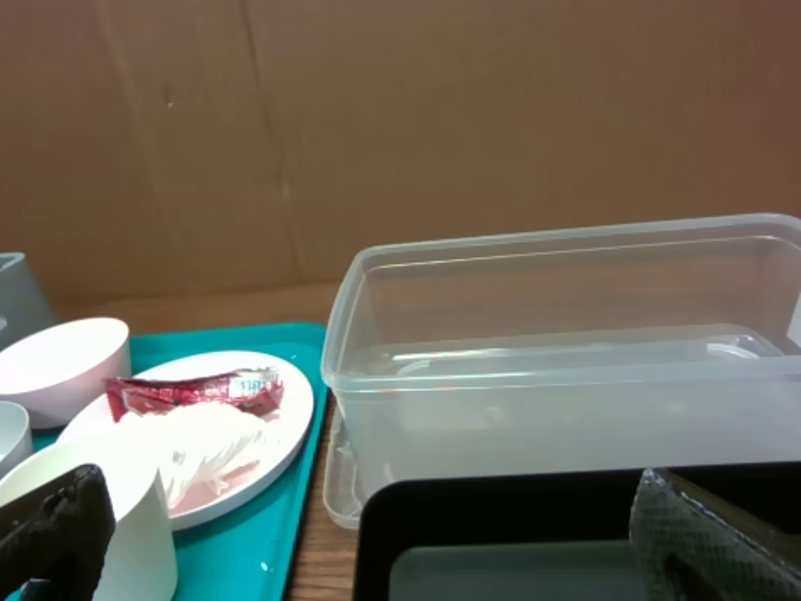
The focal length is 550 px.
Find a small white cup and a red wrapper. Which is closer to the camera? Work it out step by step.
Small white cup: at (140, 576), depth ≈ 25.4 cm
Red wrapper: at (248, 389), depth ≈ 42.8 cm
Comparison: 25.4 < 42.8
Closer: small white cup
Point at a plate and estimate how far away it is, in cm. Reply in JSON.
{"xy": [202, 507], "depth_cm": 32.1}
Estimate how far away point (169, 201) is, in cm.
62.0
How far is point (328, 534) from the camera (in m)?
0.31
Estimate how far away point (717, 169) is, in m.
0.55
